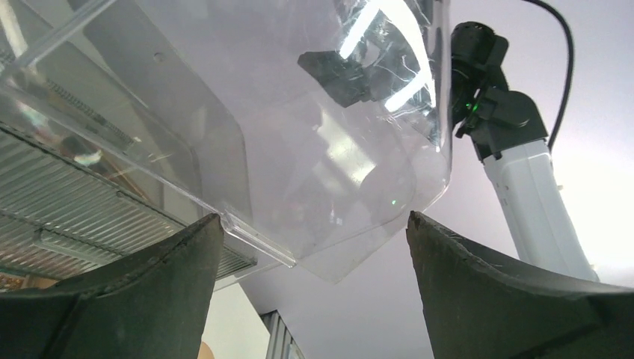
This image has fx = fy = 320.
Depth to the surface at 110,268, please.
The distance between the camera and the surface at 110,268 comes out to 85 mm.
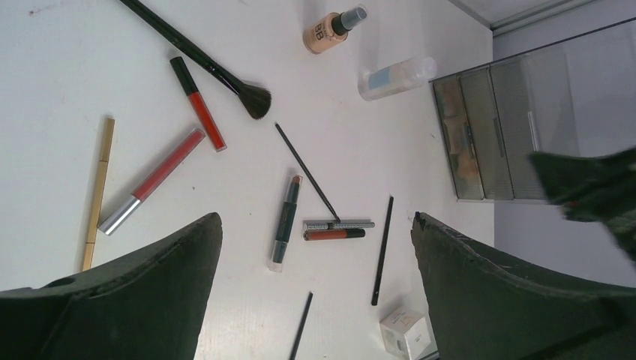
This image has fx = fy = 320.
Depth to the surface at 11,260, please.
The distance between the camera and the surface at 11,260 comes out to 255 mm.
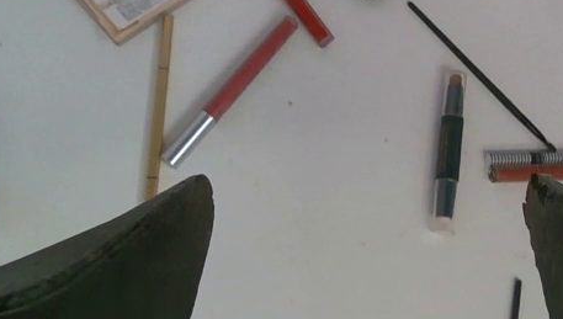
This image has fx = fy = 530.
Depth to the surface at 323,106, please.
The distance between the camera and the surface at 323,106 comes out to 375 mm.
